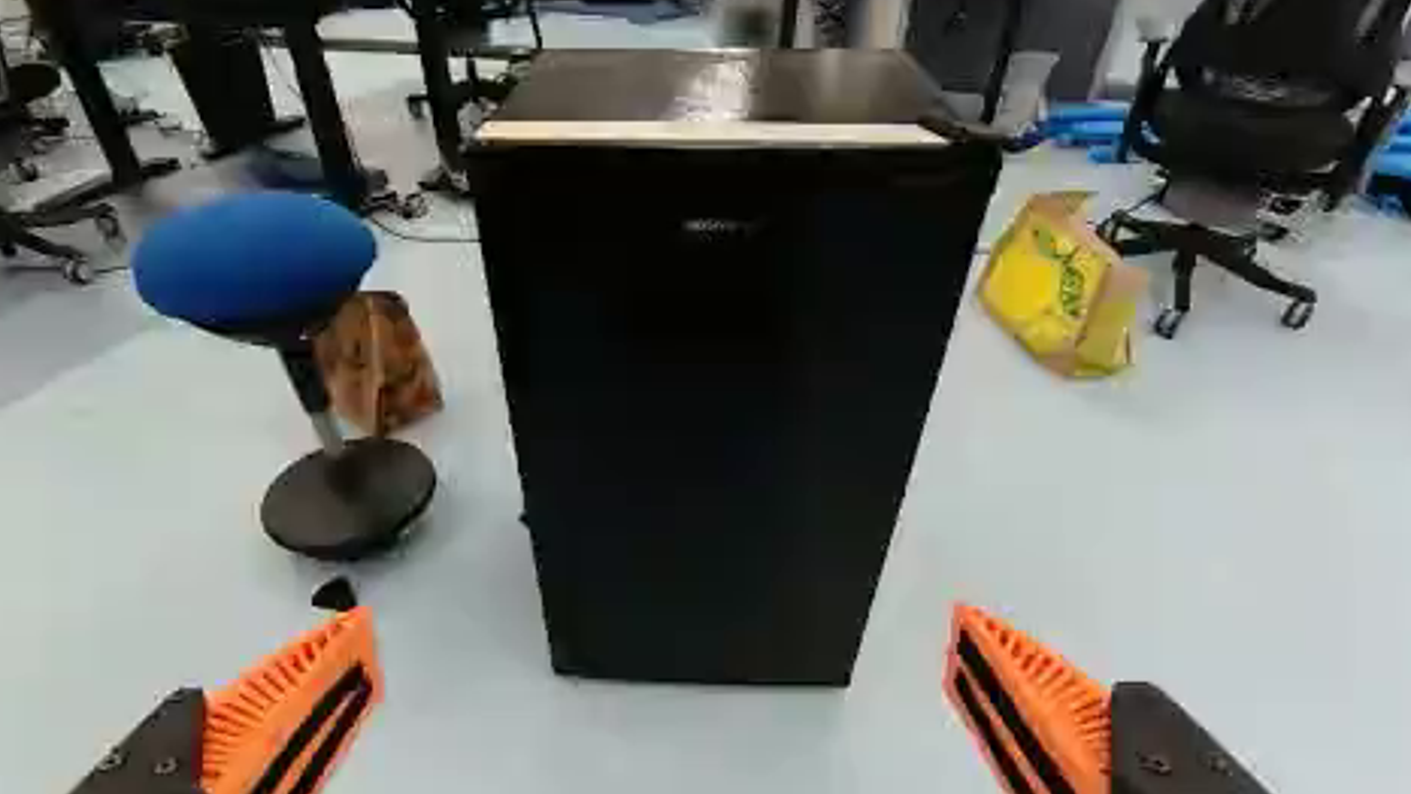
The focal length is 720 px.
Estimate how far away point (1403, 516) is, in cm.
135.1
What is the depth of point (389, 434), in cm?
157.4
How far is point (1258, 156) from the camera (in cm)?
172.8
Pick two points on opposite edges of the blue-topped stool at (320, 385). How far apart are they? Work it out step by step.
Physical size: about 56.8 cm
Opposite edges: (222, 201), (400, 535)
Size in the image = sqrt((400 - 222)^2 + (535 - 201)^2) = 378 px
